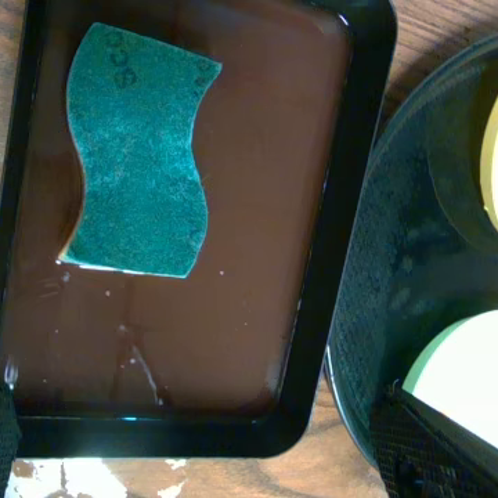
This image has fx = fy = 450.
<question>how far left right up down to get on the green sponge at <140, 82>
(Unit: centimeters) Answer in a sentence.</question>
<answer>The alignment correction needed for the green sponge at <140, 82> in the gripper's own frame is 2.6 cm to the left and 5.0 cm up.</answer>
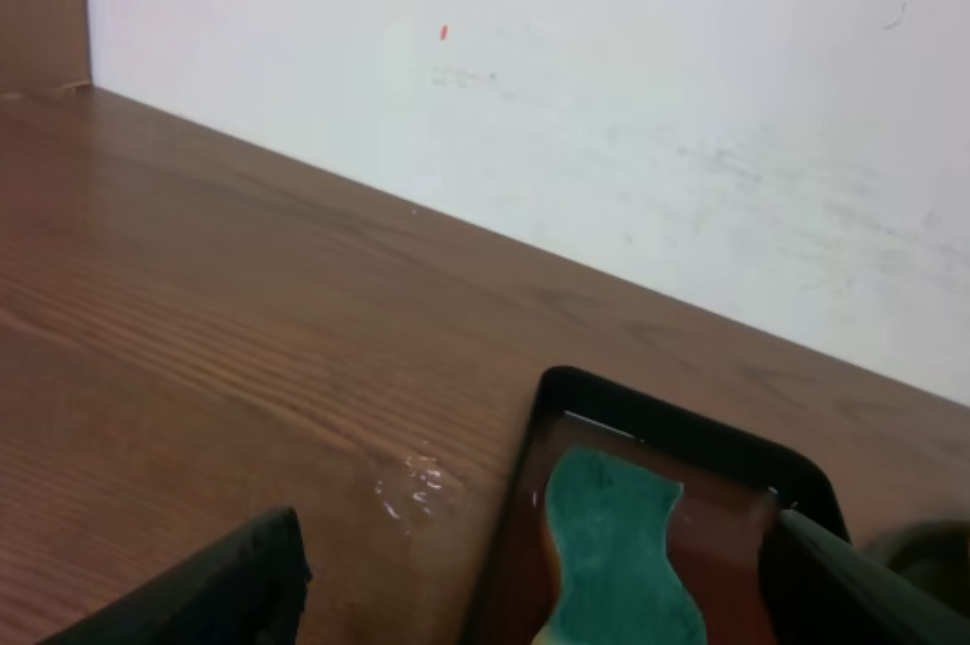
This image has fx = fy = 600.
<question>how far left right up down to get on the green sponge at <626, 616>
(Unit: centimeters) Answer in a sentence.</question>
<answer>The alignment correction needed for the green sponge at <626, 616> in the gripper's own frame is 3.9 cm to the right and 14.5 cm down.</answer>
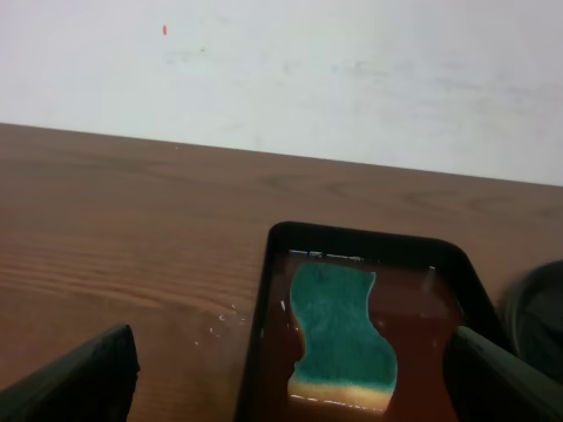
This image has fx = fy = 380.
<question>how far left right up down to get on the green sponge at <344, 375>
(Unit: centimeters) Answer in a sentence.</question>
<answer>The alignment correction needed for the green sponge at <344, 375> in the gripper's own frame is 3.4 cm to the right and 13.1 cm down.</answer>
